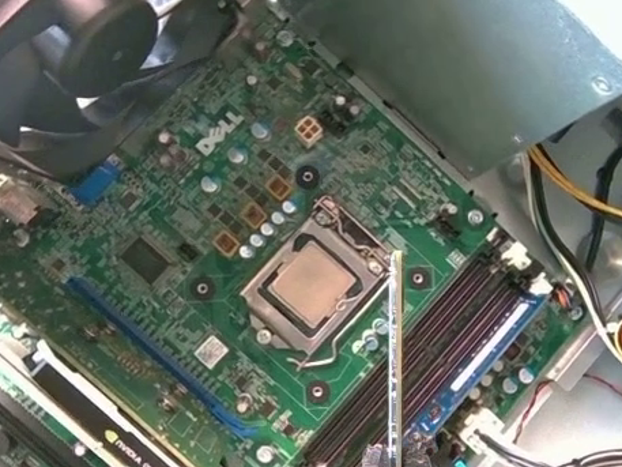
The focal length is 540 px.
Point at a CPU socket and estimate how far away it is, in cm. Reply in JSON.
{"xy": [312, 290], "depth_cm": 26.3}
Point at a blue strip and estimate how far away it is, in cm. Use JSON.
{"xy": [79, 285], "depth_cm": 24.6}
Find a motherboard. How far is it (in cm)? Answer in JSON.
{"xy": [161, 332], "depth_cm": 26.0}
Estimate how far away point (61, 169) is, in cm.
19.2
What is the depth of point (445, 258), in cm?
27.7
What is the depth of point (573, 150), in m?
0.299
